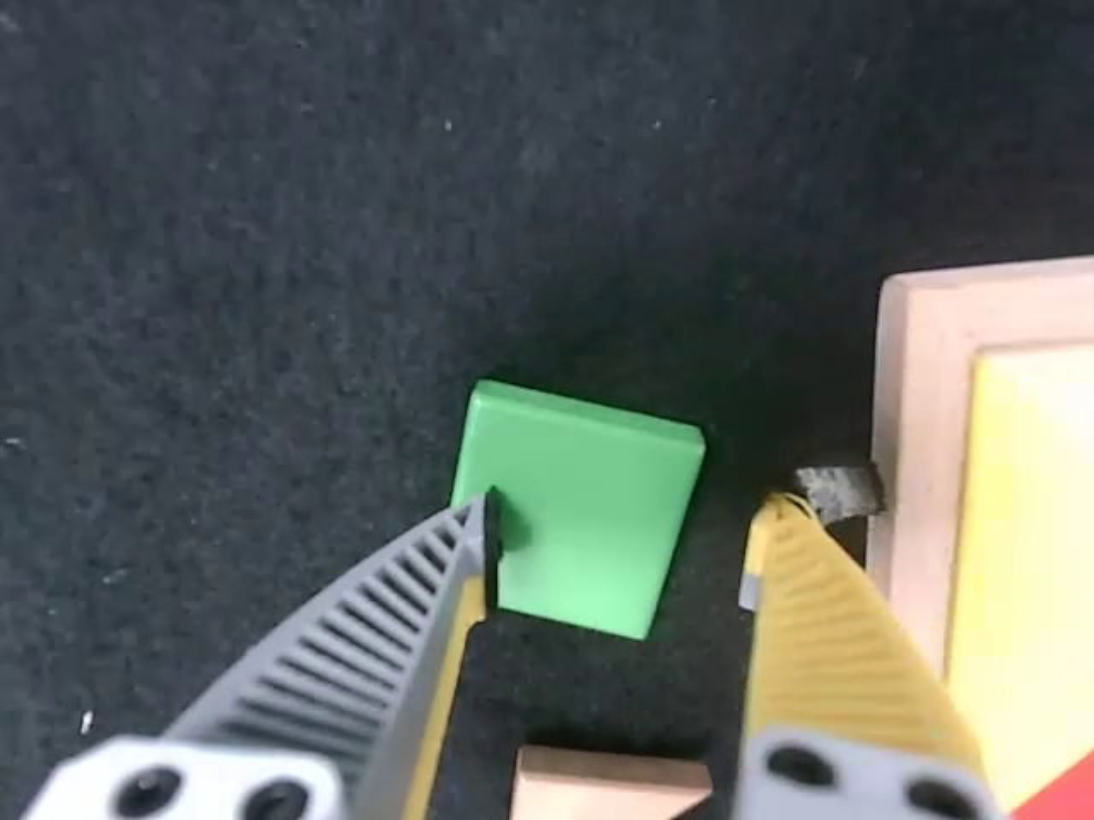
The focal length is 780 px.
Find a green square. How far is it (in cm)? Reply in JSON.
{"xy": [594, 479], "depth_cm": 11.2}
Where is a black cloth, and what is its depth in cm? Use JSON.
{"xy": [294, 217], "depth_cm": 10.6}
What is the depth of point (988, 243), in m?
0.107
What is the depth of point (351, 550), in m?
0.124
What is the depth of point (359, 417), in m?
0.116
